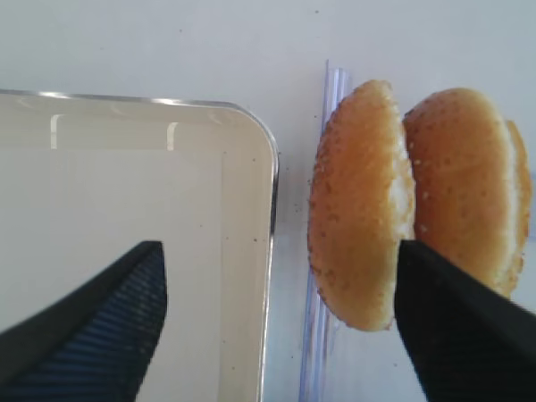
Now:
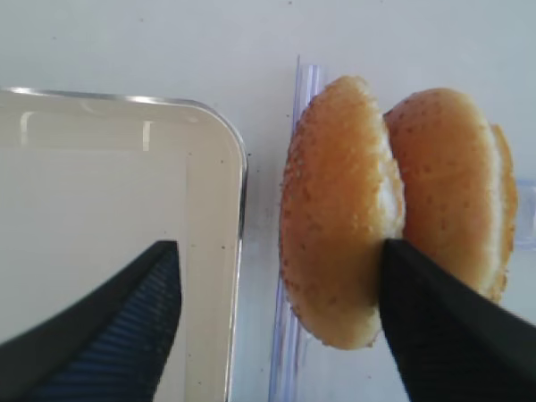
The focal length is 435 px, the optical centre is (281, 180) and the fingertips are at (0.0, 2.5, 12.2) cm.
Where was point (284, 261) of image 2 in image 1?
[309, 248]
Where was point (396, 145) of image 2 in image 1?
[417, 141]
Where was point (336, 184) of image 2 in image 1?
[354, 179]
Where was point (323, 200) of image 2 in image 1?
[342, 193]
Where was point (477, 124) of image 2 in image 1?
[492, 120]
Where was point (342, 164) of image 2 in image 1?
[360, 162]
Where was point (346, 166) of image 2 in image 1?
[363, 163]
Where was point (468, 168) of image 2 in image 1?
[485, 160]
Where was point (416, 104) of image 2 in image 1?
[436, 104]
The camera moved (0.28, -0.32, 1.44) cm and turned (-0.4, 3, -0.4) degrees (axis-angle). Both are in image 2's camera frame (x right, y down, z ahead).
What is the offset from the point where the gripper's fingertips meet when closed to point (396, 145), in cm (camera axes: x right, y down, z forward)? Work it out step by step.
In image 1: (417, 141)
Lens distortion: small
Without the rotation = (417, 141) rotated by (0.4, -3, 0.4) degrees = (393, 139)
Shift in y = 139 - 145 = -6 px, too small to triangulate
Depth by eye ≈ 14.2 cm
Right of the camera = (x - centre x) × depth / focal length = (396 - 281) × 14.2 / 435 = 3.8 cm
Down from the camera = (y - centre y) × depth / focal length = (145 - 180) × 14.2 / 435 = -1.1 cm
From the fingertips = (right, down, depth) - fingertips = (3.8, -1.1, 14.2) - (0.0, 2.5, 12.2) = (3.8, -3.6, 2.0) cm
Would closing now pinch that exact spot? no
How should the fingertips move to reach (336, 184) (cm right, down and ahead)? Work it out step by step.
In image 1: (354, 179)
Lens distortion: small
Without the rotation = (354, 179) rotated by (0.4, -3, 0.4) degrees = (331, 176)
Shift in y = 176 - 184 = -8 px, too small to triangulate
Depth by eye ≈ 11.6 cm
Right of the camera = (x - centre x) × depth / focal length = (336 - 281) × 11.6 / 435 = 1.5 cm
Down from the camera = (y - centre y) × depth / focal length = (184 - 180) × 11.6 / 435 = 0.1 cm
From the fingertips = (right, down, depth) - fingertips = (1.5, 0.1, 11.6) - (0.0, 2.5, 12.2) = (1.5, -2.4, -0.6) cm
Would closing now pinch that exact spot? no
